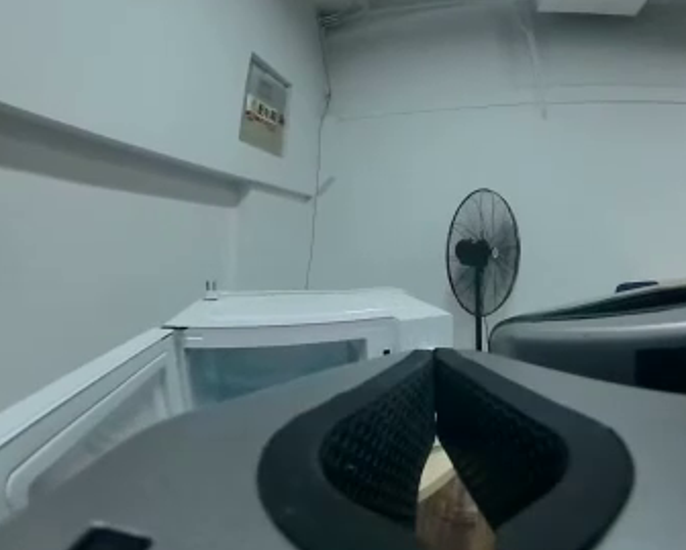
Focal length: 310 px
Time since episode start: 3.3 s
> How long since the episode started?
It's been 3.3 s since the episode started.
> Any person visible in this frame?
No, nobody in view.
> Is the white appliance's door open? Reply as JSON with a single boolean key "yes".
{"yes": true}
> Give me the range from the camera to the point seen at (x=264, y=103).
1.81 m.
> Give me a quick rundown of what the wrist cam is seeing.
Two dark gripper fingers with textured inner faces are in the foreground, in front of a white boxy appliance with its door open on the left. Behind it are pale walls with a recessed electrical panel and a black standing fan, and a silver-grey appliance is partly visible on the right.
